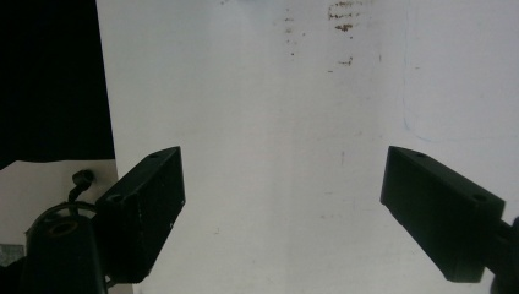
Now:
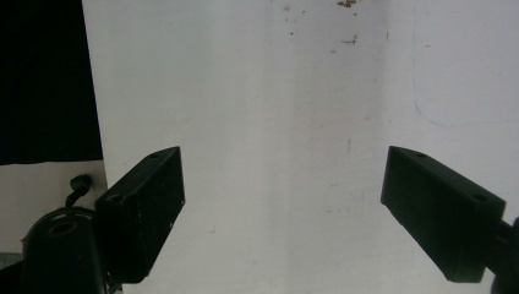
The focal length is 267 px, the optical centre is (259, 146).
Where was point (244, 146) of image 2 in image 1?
[246, 156]
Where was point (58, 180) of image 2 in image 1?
[60, 175]
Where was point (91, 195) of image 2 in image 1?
[92, 190]
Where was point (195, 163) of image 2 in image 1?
[201, 171]
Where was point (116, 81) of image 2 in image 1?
[129, 95]
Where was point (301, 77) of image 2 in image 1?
[300, 95]
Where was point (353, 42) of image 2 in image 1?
[348, 63]
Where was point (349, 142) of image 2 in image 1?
[343, 154]
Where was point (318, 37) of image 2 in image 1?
[317, 58]
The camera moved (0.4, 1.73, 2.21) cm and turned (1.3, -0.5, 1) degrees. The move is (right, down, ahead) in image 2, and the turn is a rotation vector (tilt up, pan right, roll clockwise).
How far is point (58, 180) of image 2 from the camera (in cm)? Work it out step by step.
Same point in image 1: (60, 175)
Lens distortion: small
Without the rotation = (60, 175) rotated by (-1.3, 0.5, -1) degrees = (64, 184)
Shift in x = 64 - 58 = 6 px, too small to triangulate
Depth ≈ 90.6 cm
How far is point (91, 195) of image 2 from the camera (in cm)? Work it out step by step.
Same point in image 1: (92, 190)
Lens distortion: small
Without the rotation = (92, 190) rotated by (-1.3, 0.5, -1) degrees = (95, 199)
Shift in x = 95 - 91 = 4 px, too small to triangulate
Depth ≈ 91.2 cm
